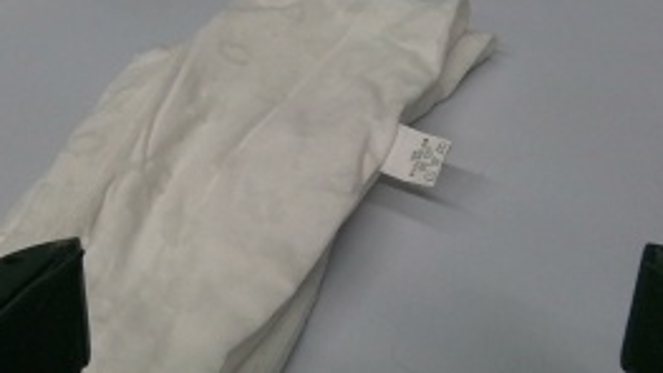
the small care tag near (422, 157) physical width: 0.8 in.
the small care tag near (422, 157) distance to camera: 8.3 in.
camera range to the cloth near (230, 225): 8.1 in.
